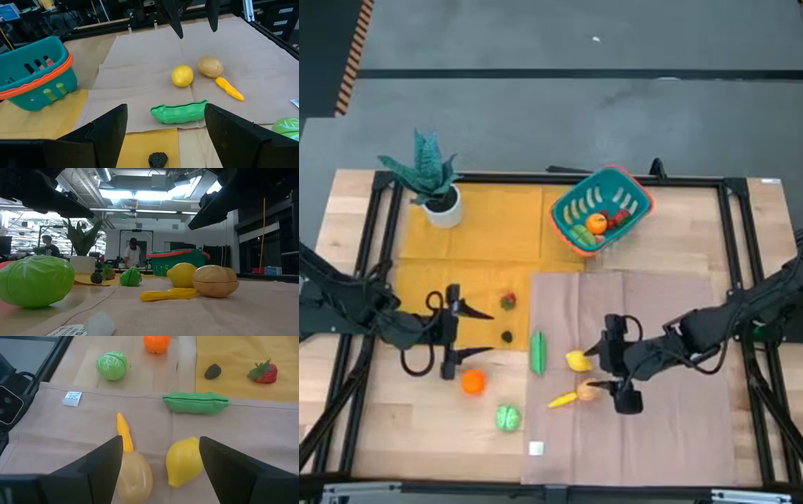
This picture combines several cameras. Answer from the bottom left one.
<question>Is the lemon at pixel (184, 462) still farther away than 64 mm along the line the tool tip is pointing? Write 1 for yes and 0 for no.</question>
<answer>0</answer>
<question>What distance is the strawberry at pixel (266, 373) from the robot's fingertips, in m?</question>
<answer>0.250 m.</answer>
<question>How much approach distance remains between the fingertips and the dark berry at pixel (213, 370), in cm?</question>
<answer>17.9 cm.</answer>
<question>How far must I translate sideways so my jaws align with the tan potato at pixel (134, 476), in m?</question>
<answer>Left: 0.025 m.</answer>
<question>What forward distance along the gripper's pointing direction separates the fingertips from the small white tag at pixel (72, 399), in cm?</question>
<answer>15.1 cm.</answer>
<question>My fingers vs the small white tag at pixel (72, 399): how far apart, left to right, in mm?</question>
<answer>Left: 136 mm.</answer>
